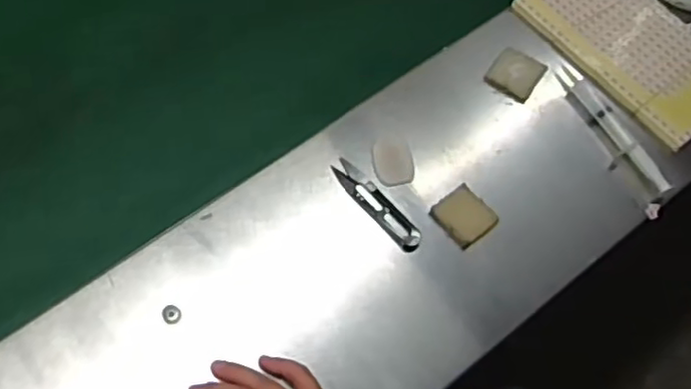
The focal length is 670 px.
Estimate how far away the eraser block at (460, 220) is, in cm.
59.0
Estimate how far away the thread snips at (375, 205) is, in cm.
59.0
